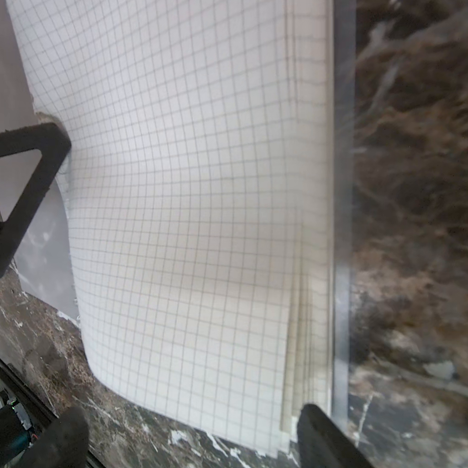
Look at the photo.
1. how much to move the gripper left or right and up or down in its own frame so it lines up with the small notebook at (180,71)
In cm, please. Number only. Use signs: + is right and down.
-0.5, -9.1
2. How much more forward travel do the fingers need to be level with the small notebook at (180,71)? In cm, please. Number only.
6.6
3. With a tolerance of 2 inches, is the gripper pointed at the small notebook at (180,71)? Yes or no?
no
